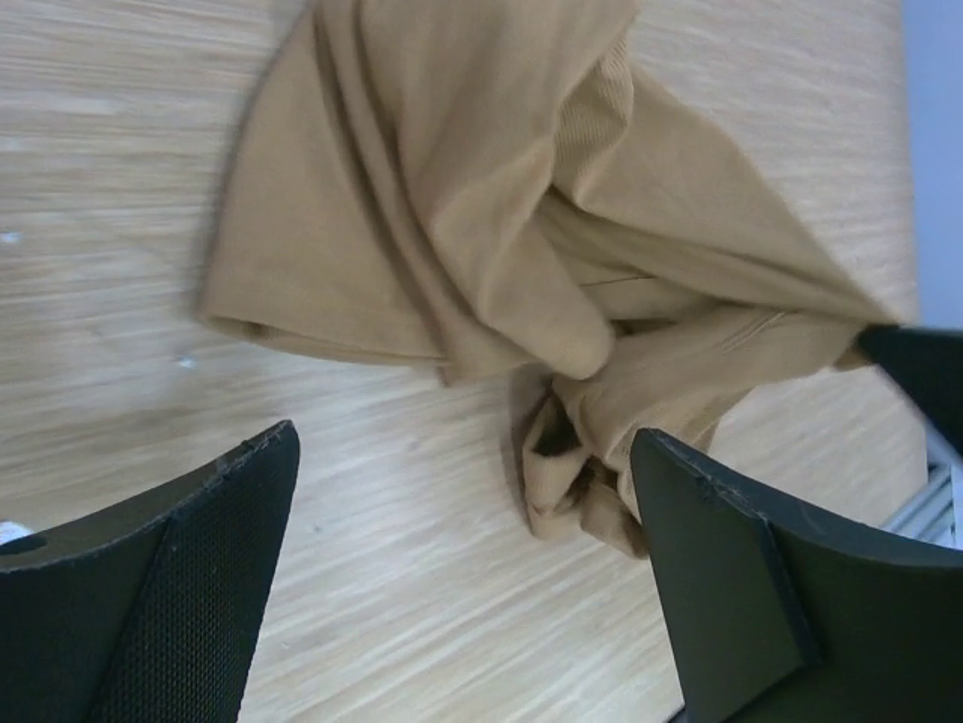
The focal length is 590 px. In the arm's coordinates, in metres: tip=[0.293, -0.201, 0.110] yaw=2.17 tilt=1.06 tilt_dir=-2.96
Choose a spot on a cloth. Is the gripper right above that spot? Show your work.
Cloth: pixel (470, 195)
Where the gripper would land: (322, 422)
Error right in the picture ≈ 0.032 m
Error up in the picture ≈ 0.081 m
Picture right, in the arm's axes = (cos(yaw), sin(yaw)) = (cos(2.17), sin(2.17)) = (-0.564, 0.826)
Picture up, in the arm's axes = (-sin(yaw), cos(yaw)) = (-0.826, -0.564)
Move = error right × picture right + error up × picture up = 0.032 × (-0.564, 0.826) + 0.081 × (-0.826, -0.564) = (-0.085, -0.019) m
New position = tip + move = (0.293, -0.201) + (-0.085, -0.019) = (0.208, -0.220) m
Length of the move = √((-0.085)² + (-0.019)²) = 0.087 m
Lined up (within 0.02 m)? 0.087 ≥ 0.02, so no
